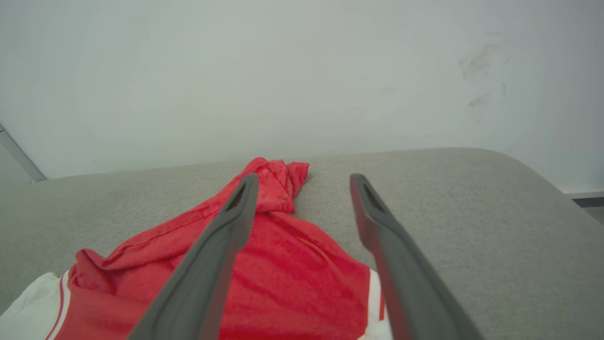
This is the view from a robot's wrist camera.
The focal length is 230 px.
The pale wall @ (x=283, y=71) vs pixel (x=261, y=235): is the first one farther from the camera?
Yes
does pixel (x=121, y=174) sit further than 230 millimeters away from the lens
Yes
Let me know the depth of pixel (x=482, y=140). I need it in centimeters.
57.6
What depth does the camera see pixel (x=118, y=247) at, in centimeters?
26.3
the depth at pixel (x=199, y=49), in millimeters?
523
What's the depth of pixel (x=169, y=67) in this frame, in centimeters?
55.1
